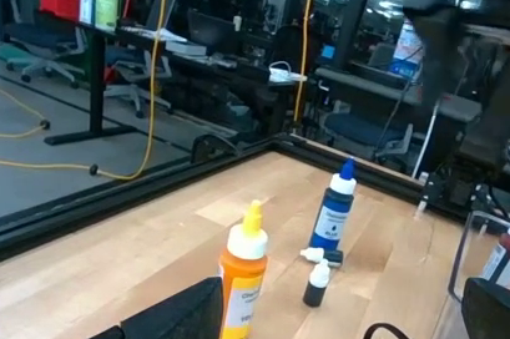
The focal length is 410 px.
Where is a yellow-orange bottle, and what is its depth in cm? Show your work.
Pixel: (241, 262)
Opposite edges: (221, 272), (264, 274)
Span in pixels = √((264 − 221)² + (274 − 272)²) = 43 px
Real span ≈ 3.1 cm
Distance from the camera = focal length × real span / span in pixels = 410 × 3.1 / 43 = 29.6 cm
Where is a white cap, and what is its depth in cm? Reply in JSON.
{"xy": [319, 276], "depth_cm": 39.6}
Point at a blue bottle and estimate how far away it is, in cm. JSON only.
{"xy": [338, 195], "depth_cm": 44.8}
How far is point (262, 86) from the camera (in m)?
1.94
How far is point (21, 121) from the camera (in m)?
2.73
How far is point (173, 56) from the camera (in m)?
2.01
